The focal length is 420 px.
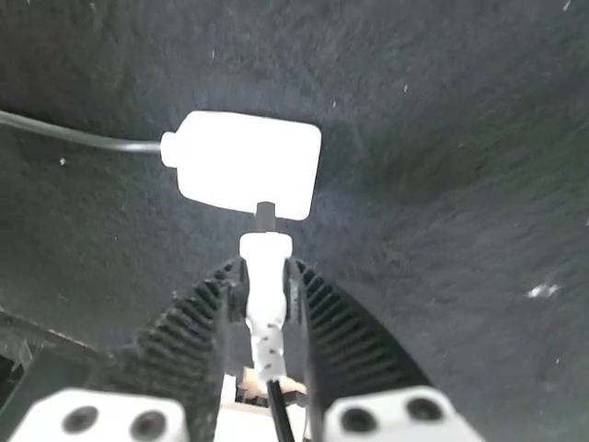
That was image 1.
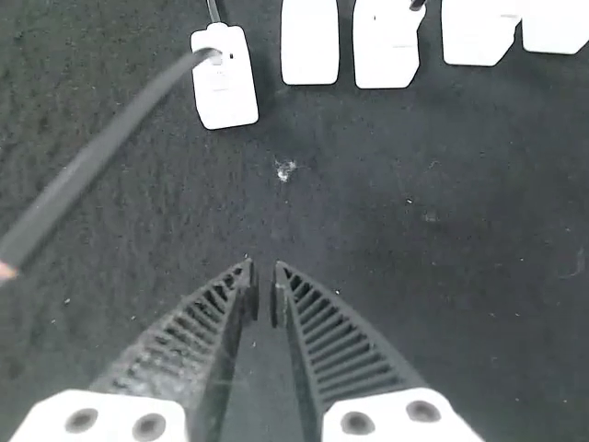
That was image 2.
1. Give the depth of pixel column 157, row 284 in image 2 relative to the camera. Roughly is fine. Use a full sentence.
Pixel column 157, row 284 in image 2 has a depth from the camera of 20 cm.
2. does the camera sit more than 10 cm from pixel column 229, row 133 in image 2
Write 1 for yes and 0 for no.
1
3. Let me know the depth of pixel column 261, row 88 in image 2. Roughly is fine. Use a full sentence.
Pixel column 261, row 88 in image 2 has a depth from the camera of 23 cm.
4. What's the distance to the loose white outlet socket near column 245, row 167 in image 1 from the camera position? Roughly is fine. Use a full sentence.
Relative to the camera, the loose white outlet socket near column 245, row 167 in image 1 sits at a depth of 14 cm.
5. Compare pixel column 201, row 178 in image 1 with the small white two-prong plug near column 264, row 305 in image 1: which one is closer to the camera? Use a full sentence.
Of pixel column 201, row 178 in image 1 and the small white two-prong plug near column 264, row 305 in image 1, the one in front from the camera's view is the small white two-prong plug near column 264, row 305 in image 1.
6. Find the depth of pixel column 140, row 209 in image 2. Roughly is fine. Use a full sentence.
Pixel column 140, row 209 in image 2 has a depth from the camera of 21 cm.
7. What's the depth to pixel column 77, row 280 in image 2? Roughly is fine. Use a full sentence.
The z-distance from the camera to pixel column 77, row 280 in image 2 is 20 cm.
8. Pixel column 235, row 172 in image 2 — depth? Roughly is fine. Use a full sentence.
From the lens, pixel column 235, row 172 in image 2 is about 21 cm away.
